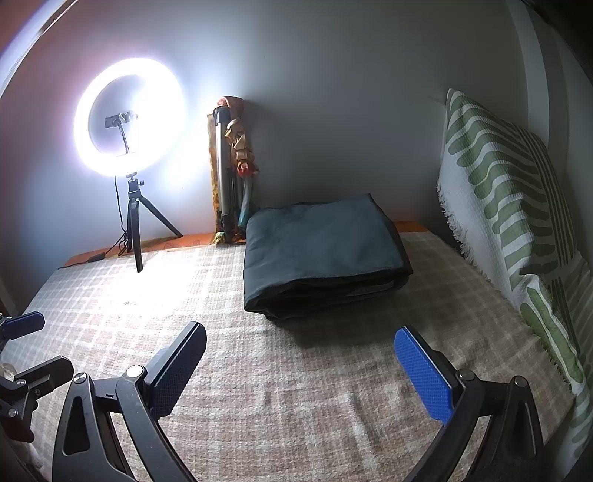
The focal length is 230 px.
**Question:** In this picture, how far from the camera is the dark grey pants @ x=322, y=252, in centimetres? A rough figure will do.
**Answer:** It's about 33 centimeters away.

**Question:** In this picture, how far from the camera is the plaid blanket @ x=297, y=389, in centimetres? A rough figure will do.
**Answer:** It's about 22 centimeters away.

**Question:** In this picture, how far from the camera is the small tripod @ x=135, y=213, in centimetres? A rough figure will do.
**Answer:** It's about 40 centimeters away.

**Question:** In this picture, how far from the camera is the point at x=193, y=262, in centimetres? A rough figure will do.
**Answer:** It's about 43 centimeters away.

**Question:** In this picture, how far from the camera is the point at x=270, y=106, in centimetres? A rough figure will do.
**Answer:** It's about 42 centimeters away.

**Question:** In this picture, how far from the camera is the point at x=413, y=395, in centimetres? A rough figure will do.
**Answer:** It's about 20 centimeters away.

